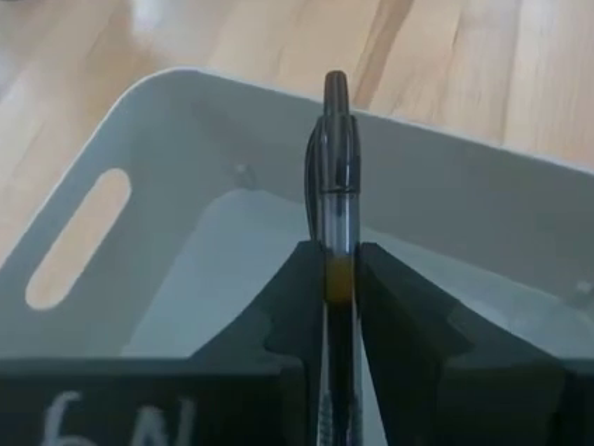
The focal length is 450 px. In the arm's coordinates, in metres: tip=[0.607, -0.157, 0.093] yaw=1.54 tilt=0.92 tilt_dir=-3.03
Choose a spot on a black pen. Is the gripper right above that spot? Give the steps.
Black pen: at (335, 181)
Spot straight below the gripper: (327, 268)
Error right in the picture ≈ 0.005 m
Error up in the picture ≈ 0.014 m
Picture right, in the arm's axes = (cos(yaw), sin(yaw)) = (cos(1.54), sin(1.54)) = (0.031, 1.000)
Picture up, in the arm's axes = (-sin(yaw), cos(yaw)) = (-1.000, 0.031)
Move = error right × picture right + error up × picture up = 0.005 × (0.031, 1.000) + 0.014 × (-1.000, 0.031) = (-0.014, 0.005) m
New position = tip + move = (0.607, -0.157) + (-0.014, 0.005) = (0.593, -0.152) m
Length of the move = √((-0.014)² + 0.005²) = 0.015 m
Lined up (within 0.02 m)? 0.015 < 0.02, so yes
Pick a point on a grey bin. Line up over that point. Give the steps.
Grey bin: at (119, 222)
Spot straight below the gripper: (327, 268)
Error right in the picture ≈ -0.094 m
Error up in the picture ≈ 0.050 m
Picture right, in the arm's axes = (cos(yaw), sin(yaw)) = (cos(1.54), sin(1.54)) = (0.031, 1.000)
Picture up, in the arm's axes = (-sin(yaw), cos(yaw)) = (-1.000, 0.031)
Move = error right × picture right + error up × picture up = -0.094 × (0.031, 1.000) + 0.050 × (-1.000, 0.031) = (-0.053, -0.092) m
New position = tip + move = (0.607, -0.157) + (-0.053, -0.092) = (0.554, -0.249) m
Length of the move = √((-0.053)² + (-0.092)²) = 0.106 m
Lined up before the move (within 0.02 m)? 0.106 ≥ 0.02, so no
